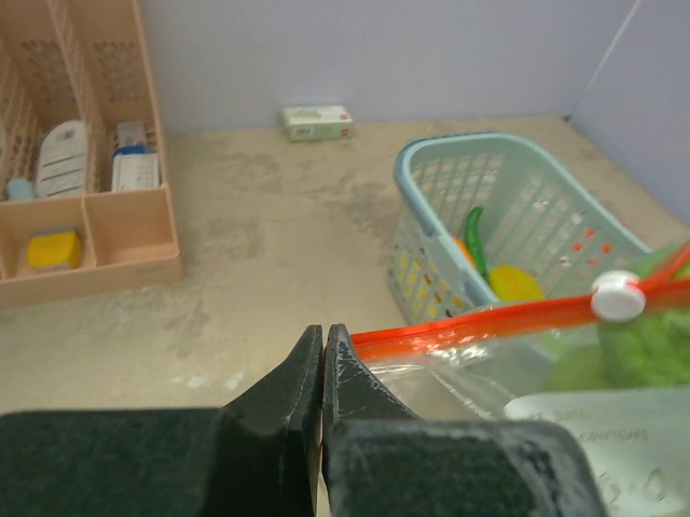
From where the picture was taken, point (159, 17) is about 566 mm away.
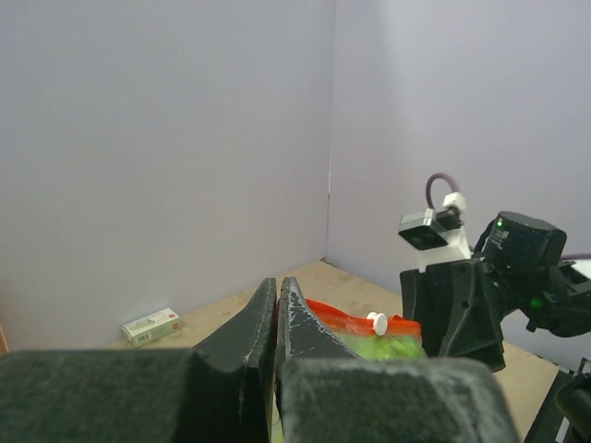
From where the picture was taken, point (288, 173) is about 1036 mm away.
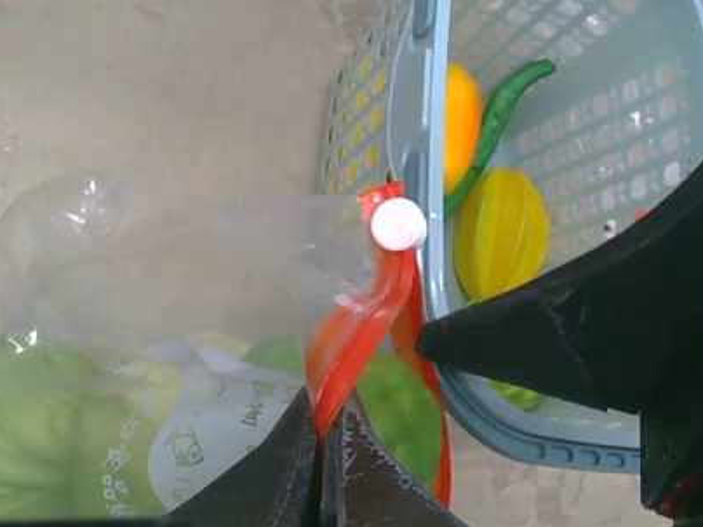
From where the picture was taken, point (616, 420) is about 284 mm away.
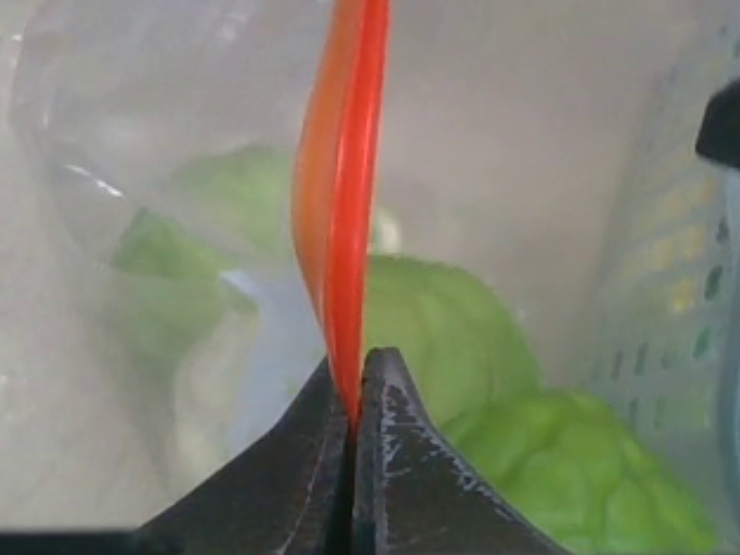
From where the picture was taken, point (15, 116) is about 383 mm away.
